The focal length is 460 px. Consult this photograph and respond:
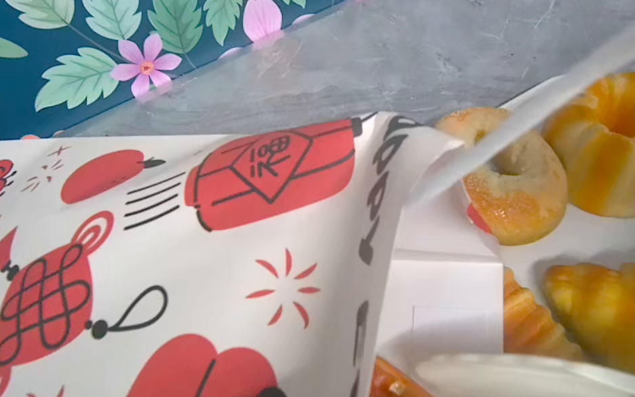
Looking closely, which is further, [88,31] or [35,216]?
[88,31]

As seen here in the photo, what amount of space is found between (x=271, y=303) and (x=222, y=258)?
0.027m

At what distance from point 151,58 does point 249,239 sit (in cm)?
36.1

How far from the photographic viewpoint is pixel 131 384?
13.1cm

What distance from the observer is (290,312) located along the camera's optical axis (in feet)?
0.413

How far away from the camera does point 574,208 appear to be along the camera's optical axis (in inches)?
11.32

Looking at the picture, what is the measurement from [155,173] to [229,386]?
105 mm

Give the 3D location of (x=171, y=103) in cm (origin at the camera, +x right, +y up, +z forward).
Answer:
(-13.0, 8.0, 42.6)

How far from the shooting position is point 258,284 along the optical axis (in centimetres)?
13.5

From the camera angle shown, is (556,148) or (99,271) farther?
(556,148)

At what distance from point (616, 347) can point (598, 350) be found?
0.010m

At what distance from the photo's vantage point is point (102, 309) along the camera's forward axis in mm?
156

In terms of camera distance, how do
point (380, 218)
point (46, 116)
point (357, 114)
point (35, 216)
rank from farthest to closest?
point (46, 116), point (357, 114), point (35, 216), point (380, 218)

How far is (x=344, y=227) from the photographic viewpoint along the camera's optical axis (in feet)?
0.444

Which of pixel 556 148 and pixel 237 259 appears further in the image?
pixel 556 148

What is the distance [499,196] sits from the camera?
263 mm

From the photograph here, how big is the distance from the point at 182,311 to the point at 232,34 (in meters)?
0.385

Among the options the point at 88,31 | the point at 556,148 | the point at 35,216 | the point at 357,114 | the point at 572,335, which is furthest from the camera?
the point at 88,31

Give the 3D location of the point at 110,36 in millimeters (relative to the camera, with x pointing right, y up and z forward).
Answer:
(-183, 136, 426)

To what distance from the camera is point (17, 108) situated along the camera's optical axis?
0.429 m

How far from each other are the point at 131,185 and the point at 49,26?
0.933ft

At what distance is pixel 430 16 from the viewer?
0.434 m

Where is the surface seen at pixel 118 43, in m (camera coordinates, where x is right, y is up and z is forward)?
(-0.179, 0.132, 0.432)
